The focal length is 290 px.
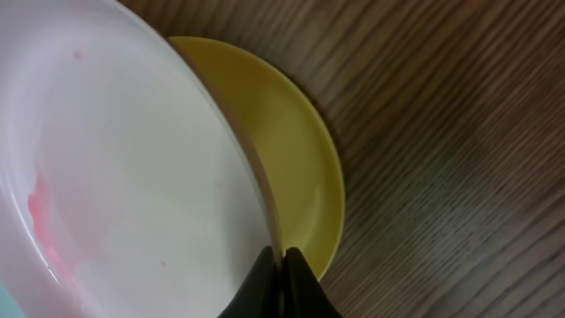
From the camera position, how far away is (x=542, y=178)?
0.498ft

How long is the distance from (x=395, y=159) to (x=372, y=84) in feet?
0.146

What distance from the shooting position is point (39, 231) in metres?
0.150

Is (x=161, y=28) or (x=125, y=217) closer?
(x=125, y=217)

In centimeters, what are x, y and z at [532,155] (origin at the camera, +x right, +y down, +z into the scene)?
(13.4, -0.2, 15.0)

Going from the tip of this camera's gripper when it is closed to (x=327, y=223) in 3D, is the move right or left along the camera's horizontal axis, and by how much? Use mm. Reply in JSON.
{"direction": "right", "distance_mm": 29}

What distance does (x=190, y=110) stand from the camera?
0.103 m

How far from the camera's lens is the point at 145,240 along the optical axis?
133mm

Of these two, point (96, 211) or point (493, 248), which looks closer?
point (96, 211)

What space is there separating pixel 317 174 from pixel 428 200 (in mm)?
66

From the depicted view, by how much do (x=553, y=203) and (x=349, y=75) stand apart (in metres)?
0.130

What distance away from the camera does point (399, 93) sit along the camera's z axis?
156 mm

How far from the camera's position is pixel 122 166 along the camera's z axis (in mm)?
123

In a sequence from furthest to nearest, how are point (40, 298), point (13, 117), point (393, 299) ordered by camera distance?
point (393, 299) → point (40, 298) → point (13, 117)

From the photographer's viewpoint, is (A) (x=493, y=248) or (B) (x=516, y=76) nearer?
(B) (x=516, y=76)

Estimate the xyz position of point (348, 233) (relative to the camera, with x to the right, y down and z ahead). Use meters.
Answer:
(0.043, 0.047, 0.179)

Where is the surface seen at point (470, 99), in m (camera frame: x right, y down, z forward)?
(0.100, -0.031, 0.150)

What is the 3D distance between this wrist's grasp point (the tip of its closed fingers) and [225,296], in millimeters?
46

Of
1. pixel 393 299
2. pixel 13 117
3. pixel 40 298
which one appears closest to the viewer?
pixel 13 117

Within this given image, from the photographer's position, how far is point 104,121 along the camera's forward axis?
11.8cm

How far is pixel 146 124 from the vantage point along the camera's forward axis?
0.367 feet

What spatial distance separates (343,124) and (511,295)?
143mm

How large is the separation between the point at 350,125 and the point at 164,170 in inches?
4.04

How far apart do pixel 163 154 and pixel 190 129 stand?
18mm

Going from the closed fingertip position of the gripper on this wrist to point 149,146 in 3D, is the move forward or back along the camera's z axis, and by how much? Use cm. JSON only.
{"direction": "forward", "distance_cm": 2.0}

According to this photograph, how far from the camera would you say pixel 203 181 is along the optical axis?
113 millimetres

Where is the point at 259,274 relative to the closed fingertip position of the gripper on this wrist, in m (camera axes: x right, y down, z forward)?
(-0.005, -0.006, -0.023)
